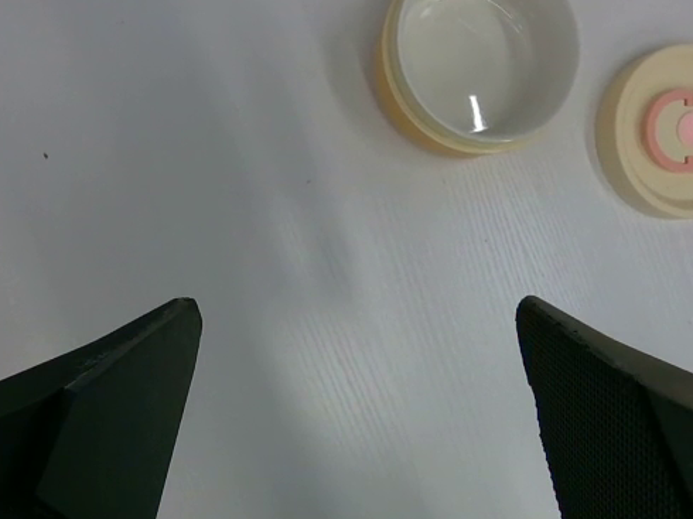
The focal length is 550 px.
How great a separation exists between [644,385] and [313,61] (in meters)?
0.290

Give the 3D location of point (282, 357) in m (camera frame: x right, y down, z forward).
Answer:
(-0.039, 0.059, 0.337)

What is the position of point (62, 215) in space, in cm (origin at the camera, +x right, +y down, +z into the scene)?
(-16.2, -2.5, 31.4)

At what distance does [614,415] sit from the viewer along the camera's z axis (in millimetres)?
94

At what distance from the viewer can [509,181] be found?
355 millimetres

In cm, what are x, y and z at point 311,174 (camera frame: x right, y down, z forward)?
(-2.1, -5.2, 33.5)

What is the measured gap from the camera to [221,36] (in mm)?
323

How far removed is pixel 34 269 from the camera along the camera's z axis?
1.027 feet

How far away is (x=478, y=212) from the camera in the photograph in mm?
353

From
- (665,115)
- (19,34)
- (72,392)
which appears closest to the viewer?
(72,392)

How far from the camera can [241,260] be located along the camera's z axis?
331 millimetres

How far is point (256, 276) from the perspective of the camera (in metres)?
0.332

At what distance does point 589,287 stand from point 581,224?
43 millimetres

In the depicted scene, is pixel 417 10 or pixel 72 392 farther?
pixel 417 10

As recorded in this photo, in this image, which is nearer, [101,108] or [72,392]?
[72,392]

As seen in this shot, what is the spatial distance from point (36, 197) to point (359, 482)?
0.257m

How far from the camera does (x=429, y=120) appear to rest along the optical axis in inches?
11.76

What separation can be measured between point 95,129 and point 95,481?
26.7 centimetres

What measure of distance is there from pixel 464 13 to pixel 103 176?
237 mm

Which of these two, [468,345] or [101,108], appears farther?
[468,345]

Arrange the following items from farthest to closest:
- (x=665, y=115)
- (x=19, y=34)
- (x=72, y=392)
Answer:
1. (x=665, y=115)
2. (x=19, y=34)
3. (x=72, y=392)

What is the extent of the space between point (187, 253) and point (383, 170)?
0.129m

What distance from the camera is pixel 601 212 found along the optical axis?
1.202 feet
